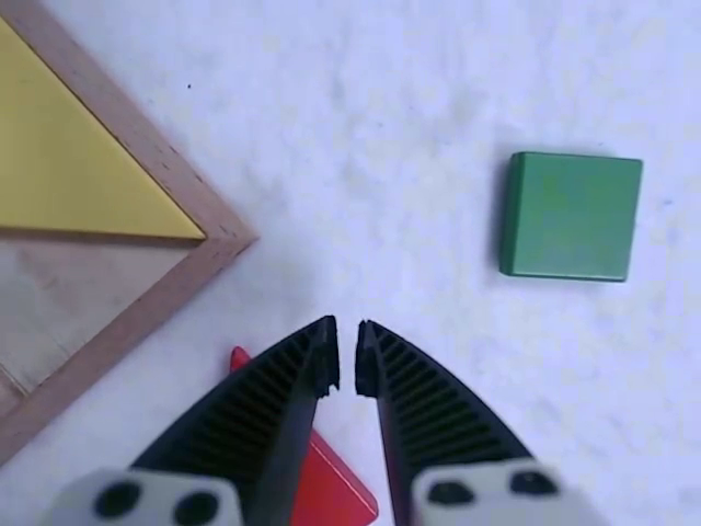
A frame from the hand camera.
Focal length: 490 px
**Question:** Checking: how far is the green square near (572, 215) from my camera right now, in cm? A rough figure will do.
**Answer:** About 14cm

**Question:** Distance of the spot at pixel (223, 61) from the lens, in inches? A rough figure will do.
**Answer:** About 5in

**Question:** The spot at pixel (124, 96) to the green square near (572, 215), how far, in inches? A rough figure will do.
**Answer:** About 5in

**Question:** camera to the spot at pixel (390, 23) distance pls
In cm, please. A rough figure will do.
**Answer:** About 14cm

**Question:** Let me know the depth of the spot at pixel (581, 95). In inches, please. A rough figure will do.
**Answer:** About 6in

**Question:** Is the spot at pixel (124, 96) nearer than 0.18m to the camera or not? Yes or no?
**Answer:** Yes

